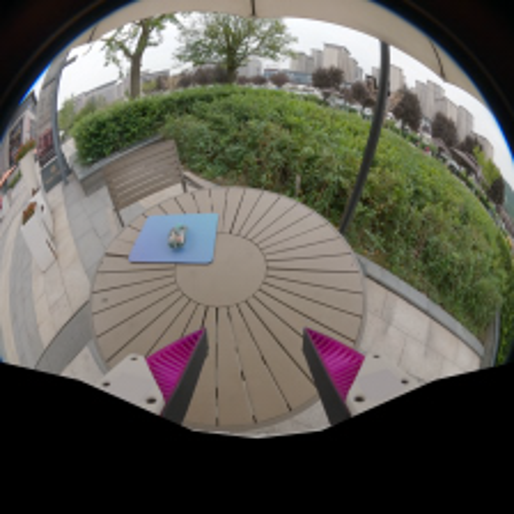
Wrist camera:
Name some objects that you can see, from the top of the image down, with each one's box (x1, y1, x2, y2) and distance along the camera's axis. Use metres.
1. black metal pole: [340, 41, 390, 234]; 0.565 m
2. wooden slatted chair: [103, 140, 190, 227]; 0.927 m
3. blue mat: [128, 213, 218, 264]; 0.551 m
4. small figurine: [168, 225, 188, 248]; 0.536 m

